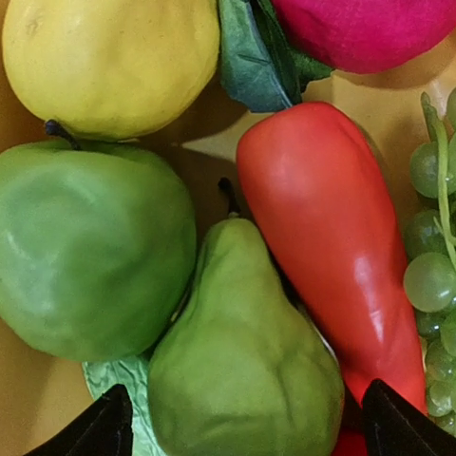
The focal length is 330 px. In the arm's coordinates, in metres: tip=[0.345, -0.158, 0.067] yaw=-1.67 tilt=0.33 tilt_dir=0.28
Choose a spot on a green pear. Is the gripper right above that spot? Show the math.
Green pear: pixel (245, 379)
Where the gripper would land: (248, 402)
Gap right in the image ≈ 0.001 m
Gap up in the image ≈ 0.018 m
Image right, in the arm's axes = (cos(yaw), sin(yaw)) = (cos(-1.67), sin(-1.67)) = (-0.099, -0.995)
Image up, in the arm's axes = (-sin(yaw), cos(yaw)) = (0.995, -0.099)
Move = gap right · image right + gap up · image up = 0.001 · (-0.099, -0.995) + 0.018 · (0.995, -0.099) = (0.018, -0.003) m
New position = tip + move = (0.345, -0.158) + (0.018, -0.003) = (0.363, -0.161) m
Length of the move = √(0.018² + (-0.003)²) = 0.018 m
Lined up (within 0.02 m)? 0.018 < 0.02, so yes
